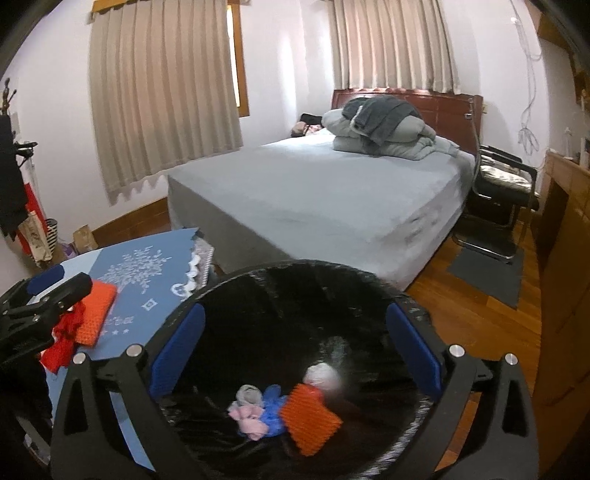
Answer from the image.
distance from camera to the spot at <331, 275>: 328 mm
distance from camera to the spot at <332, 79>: 2277 mm
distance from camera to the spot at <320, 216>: 599 mm
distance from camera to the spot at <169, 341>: 74 mm
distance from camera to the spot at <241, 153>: 1670 mm
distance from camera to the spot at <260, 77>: 2163 mm
